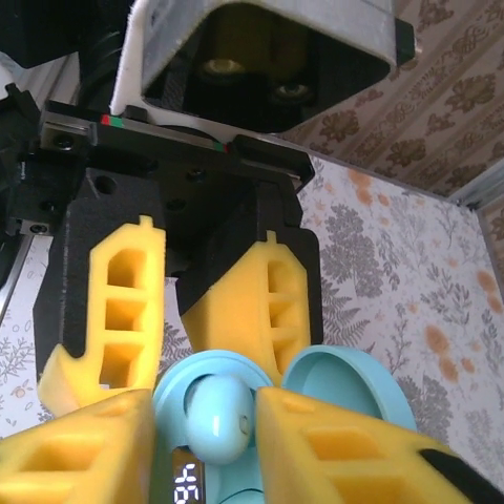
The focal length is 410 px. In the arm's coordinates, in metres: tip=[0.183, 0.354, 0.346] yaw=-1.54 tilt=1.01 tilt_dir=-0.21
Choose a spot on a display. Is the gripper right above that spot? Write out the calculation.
Display: at (187, 466)
Spot straight below the gripper: (202, 409)
Offset right in the image: about -0.001 m
Offset up in the image: about -0.012 m
Image right, in the arm's axes = (cos(yaw), sin(yaw)) = (cos(-1.54), sin(-1.54)) = (0.031, -1.000)
Image up, in the arm's axes = (-sin(yaw), cos(yaw)) = (1.000, 0.031)
Move = offset right * image right + offset up * image up = -0.001 * (0.031, -1.000) + (-0.012) * (1.000, 0.031) = (-0.012, 0.001) m
New position = tip + move = (0.183, 0.354) + (-0.012, 0.001) = (0.171, 0.355) m
Length of the move = sqrt((-0.012)^2 + 0.001^2) = 0.012 m
Lined up (within 0.02 m)? 0.012 < 0.02, so yes
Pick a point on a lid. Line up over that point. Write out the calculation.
Lid: at (342, 377)
Spot straight below the gripper: (202, 409)
Offset right in the image: about 0.036 m
Offset up in the image: about 0.008 m
Image right, in the arm's axes = (cos(yaw), sin(yaw)) = (cos(-1.54), sin(-1.54)) = (0.031, -1.000)
Image up, in the arm's axes = (-sin(yaw), cos(yaw)) = (1.000, 0.031)
Move = offset right * image right + offset up * image up = 0.036 * (0.031, -1.000) + 0.008 * (1.000, 0.031) = (0.009, -0.036) m
New position = tip + move = (0.183, 0.354) + (0.009, -0.036) = (0.192, 0.318) m
Length of the move = sqrt(0.009^2 + (-0.036)^2) = 0.037 m
Lined up already (within 0.02 m)? 0.037 >= 0.02, so no
